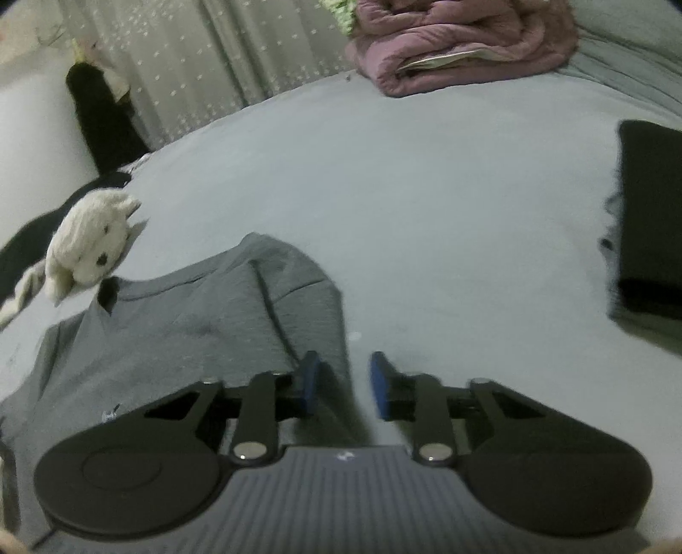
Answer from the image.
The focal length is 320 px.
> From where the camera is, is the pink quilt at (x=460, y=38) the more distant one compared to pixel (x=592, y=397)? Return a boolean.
True
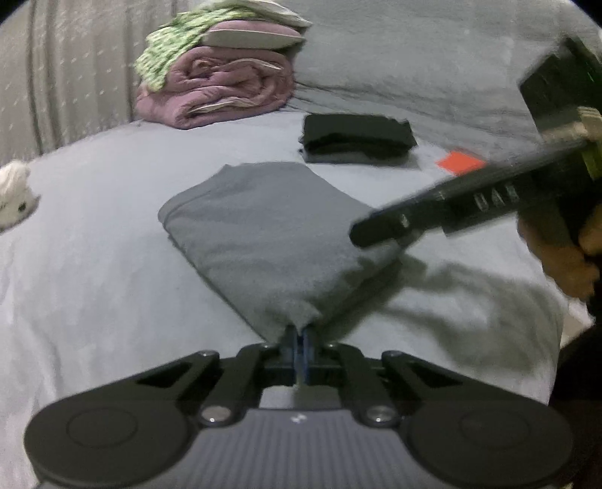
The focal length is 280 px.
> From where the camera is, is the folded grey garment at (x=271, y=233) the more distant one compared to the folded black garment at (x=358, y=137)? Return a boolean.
False
